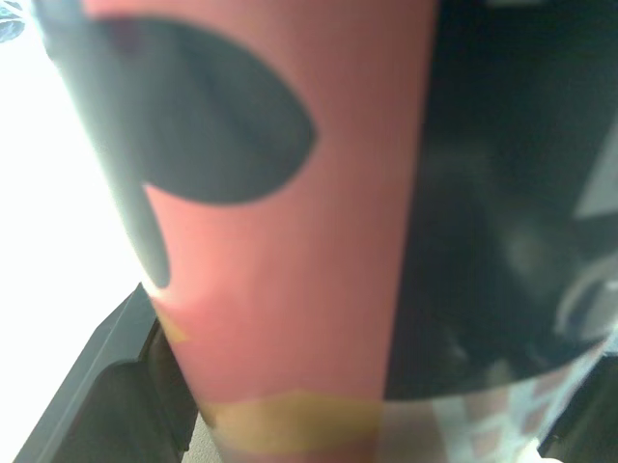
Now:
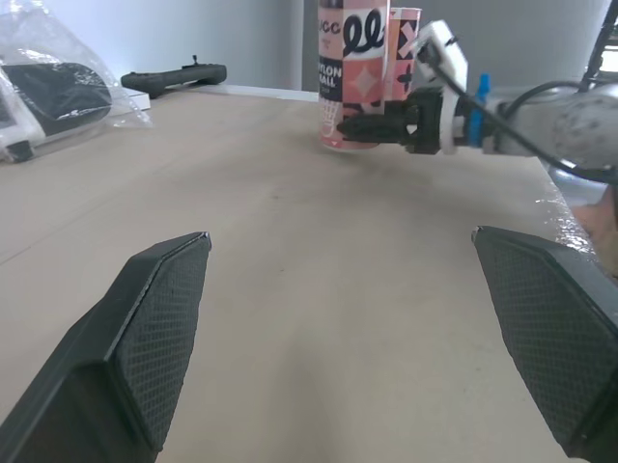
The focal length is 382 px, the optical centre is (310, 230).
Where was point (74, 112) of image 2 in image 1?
out of view
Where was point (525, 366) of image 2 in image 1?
on the gripper
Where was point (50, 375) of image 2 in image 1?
on the gripper
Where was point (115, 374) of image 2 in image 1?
on the gripper
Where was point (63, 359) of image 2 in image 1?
on the gripper
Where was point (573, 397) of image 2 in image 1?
on the gripper
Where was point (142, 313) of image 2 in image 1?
on the gripper
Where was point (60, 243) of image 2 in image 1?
out of view
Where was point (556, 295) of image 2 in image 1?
on the gripper
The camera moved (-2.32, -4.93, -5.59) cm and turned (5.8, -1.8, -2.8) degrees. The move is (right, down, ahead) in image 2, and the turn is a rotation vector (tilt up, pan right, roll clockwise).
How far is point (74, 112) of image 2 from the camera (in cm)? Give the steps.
In image 1: out of view, so can't triangulate
Depth by eye: about 43.5 cm
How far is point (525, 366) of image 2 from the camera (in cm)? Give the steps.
In image 1: it moves with the camera, so can't triangulate
Depth by eye: about 7.7 cm
